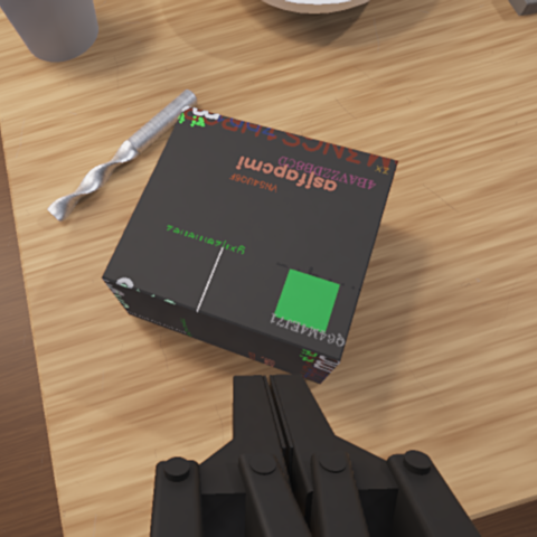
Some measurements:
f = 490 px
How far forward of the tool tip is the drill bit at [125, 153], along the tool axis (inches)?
Approximately 7.0 inches
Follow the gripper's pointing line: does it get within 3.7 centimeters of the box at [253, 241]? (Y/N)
Y
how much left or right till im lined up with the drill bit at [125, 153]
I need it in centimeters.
5.1 centimeters left
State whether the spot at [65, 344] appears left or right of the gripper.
Left
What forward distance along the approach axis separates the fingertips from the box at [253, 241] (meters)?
Approximately 0.086 meters
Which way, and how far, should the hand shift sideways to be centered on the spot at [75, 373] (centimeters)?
7.2 centimeters left
